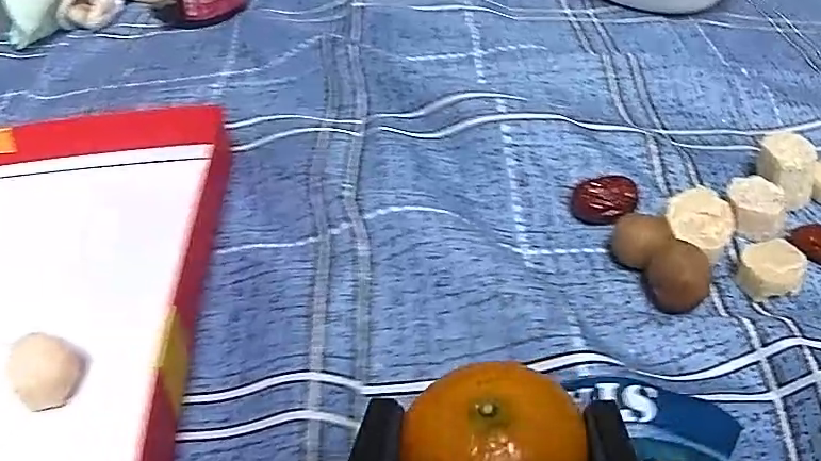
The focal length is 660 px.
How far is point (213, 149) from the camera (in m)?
0.254
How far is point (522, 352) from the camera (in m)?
0.205
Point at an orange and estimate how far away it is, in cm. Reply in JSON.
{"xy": [491, 442], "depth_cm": 10.0}
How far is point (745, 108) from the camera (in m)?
0.330
